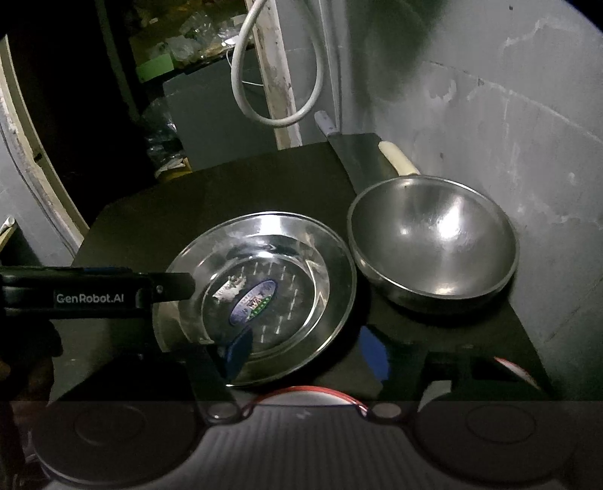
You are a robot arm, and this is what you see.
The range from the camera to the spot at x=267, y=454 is 1.7 inches.
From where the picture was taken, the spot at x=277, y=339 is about 7.4 inches away.
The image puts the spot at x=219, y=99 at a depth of 32.5 inches.
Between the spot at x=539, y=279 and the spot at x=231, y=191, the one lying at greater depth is the spot at x=231, y=191.
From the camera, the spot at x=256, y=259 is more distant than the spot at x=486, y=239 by 2.7 inches.
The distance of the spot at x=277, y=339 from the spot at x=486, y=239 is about 6.6 inches.
